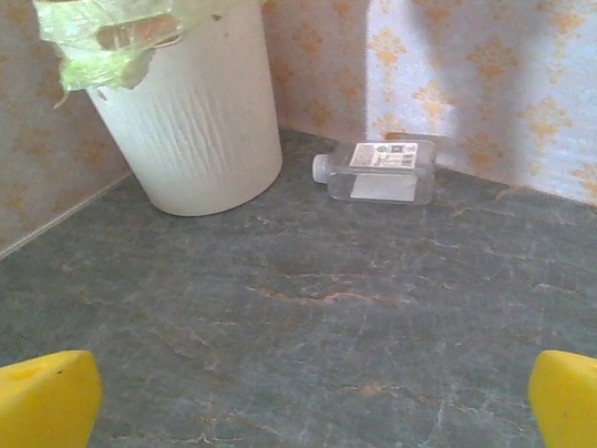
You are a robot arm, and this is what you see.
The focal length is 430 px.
Which way must the camera pan, right or left, for the bin at [167, 57] to arrive at the middle of the frame?
left

If you swept your gaze across the photo from one side edge to the other, which edge, left or right, should you start from to reach the bin at [167, 57] as early as possible?
left

